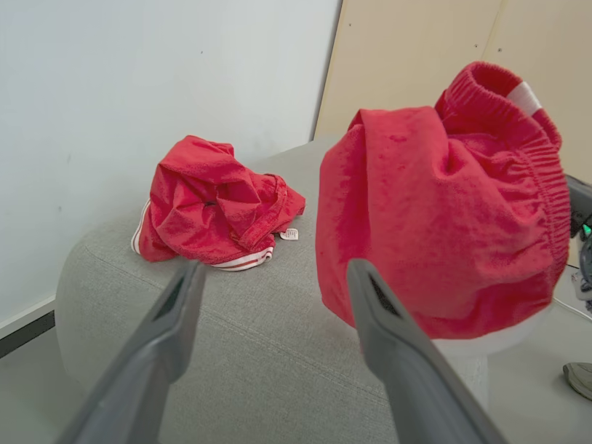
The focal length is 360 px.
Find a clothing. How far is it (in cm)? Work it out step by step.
Pixel: (220, 206)
Edge pixels: (150, 189), (274, 232)
Size in the image = √((274 − 150)² + (232 − 189)²) = 131 px
Real size ≈ 15.5 cm
Distance = focal length × real size / size in the image = 360 × 15.5 / 131 = 42.6 cm
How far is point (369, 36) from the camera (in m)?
1.410
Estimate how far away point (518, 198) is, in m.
0.163
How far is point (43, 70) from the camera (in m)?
0.549
